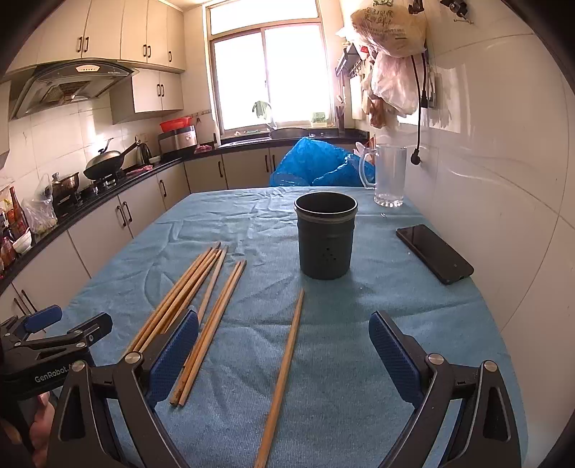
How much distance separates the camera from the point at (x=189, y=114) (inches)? 71.5 in
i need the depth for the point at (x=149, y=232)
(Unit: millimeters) 486 mm
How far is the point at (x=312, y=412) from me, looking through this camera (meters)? 0.151 m
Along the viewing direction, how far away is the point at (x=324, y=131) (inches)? 70.0 in
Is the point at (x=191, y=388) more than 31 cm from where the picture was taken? No
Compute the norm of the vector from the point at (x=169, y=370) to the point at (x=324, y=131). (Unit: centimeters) 208.2 cm
